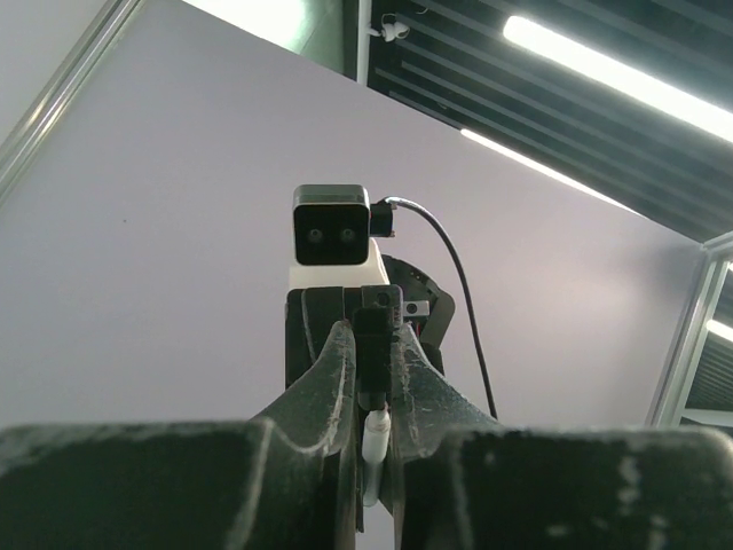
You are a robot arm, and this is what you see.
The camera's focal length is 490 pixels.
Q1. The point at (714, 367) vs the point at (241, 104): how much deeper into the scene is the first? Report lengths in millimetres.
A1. 3254 mm

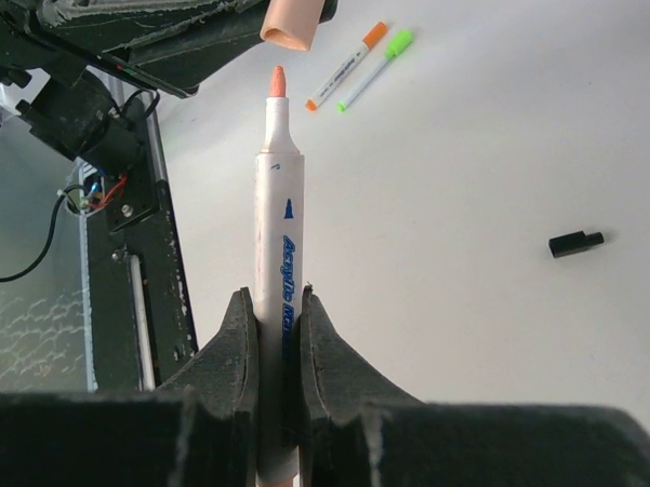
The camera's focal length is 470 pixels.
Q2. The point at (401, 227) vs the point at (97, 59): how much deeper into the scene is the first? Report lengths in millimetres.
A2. 256 mm

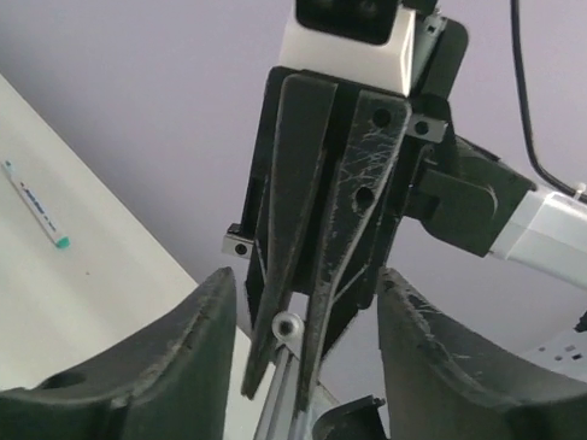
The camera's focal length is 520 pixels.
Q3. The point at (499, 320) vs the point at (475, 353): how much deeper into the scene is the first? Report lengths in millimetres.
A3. 644 mm

